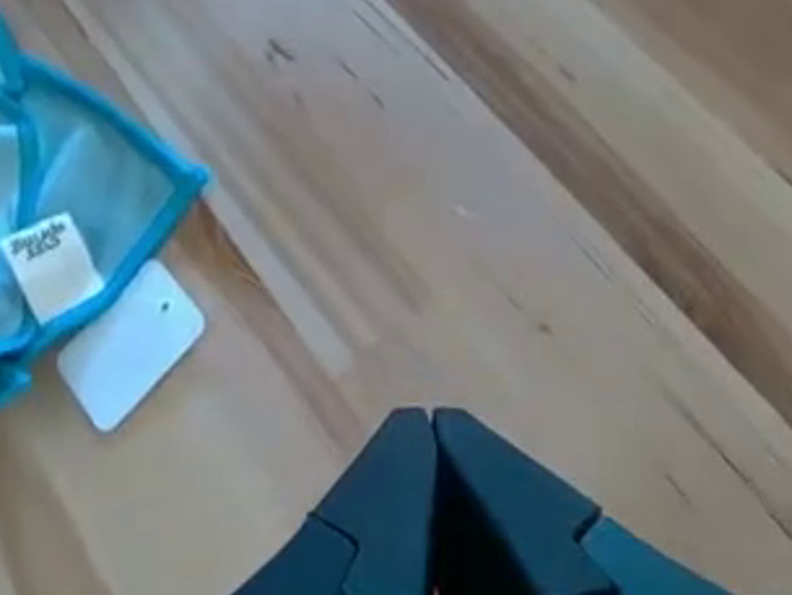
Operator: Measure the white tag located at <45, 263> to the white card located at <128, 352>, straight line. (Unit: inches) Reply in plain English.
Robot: Between the white tag located at <45, 263> and the white card located at <128, 352>, the distance is 1.6 inches.
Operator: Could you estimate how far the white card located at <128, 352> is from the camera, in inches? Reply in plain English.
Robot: The camera is separated from the white card located at <128, 352> by 10.7 inches.
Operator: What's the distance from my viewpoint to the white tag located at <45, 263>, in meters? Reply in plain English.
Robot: The distance between the lens and the white tag located at <45, 263> is 0.276 meters.
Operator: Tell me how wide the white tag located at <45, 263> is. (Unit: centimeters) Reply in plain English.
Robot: To fit around the white tag located at <45, 263>, the fingers should spread 2.5 centimeters.
